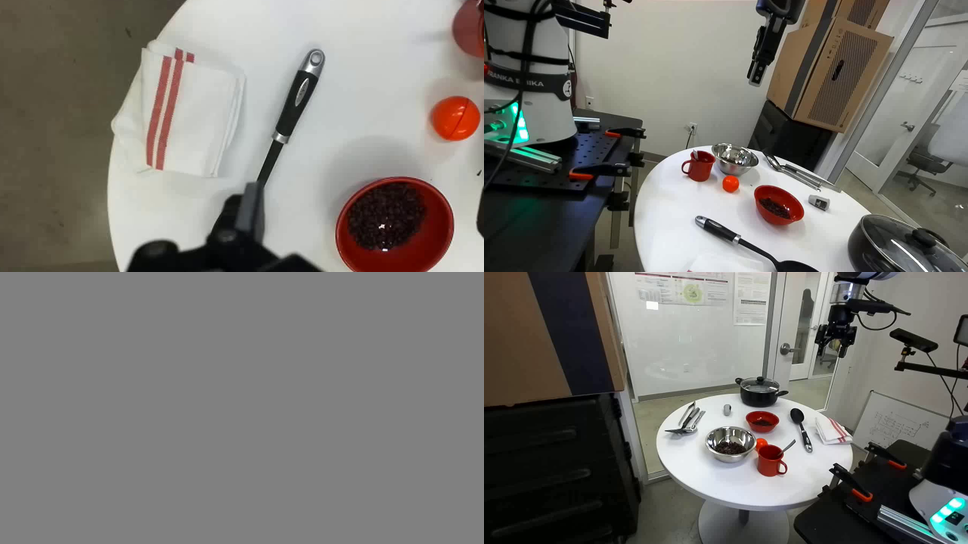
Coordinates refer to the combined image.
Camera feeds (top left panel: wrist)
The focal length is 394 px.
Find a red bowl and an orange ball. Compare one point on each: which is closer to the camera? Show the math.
Red bowl: at (430, 248), depth: about 58.1 cm
Orange ball: at (455, 118), depth: about 49.9 cm
Compare the depths: 49.9 < 58.1
Closer to the camera: orange ball
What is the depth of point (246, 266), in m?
0.103
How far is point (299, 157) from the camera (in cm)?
56.1
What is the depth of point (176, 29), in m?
0.502
